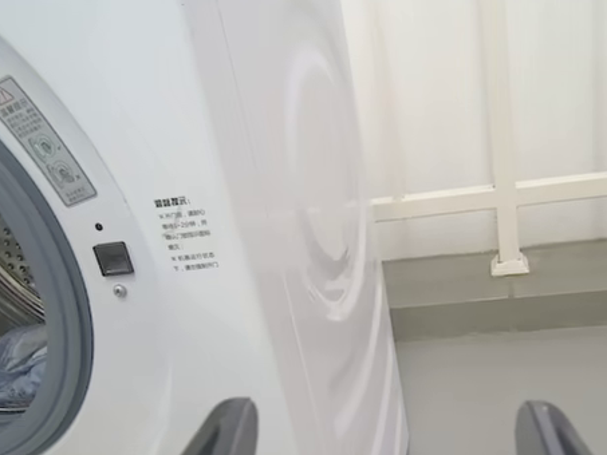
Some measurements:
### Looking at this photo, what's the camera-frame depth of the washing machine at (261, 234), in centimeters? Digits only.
42.9

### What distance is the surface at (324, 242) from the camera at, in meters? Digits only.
0.584

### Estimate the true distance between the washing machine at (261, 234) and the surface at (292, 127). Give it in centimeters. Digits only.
12.6

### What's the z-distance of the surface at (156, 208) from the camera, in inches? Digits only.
15.9

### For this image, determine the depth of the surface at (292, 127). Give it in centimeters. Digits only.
52.6

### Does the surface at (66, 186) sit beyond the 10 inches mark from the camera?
yes

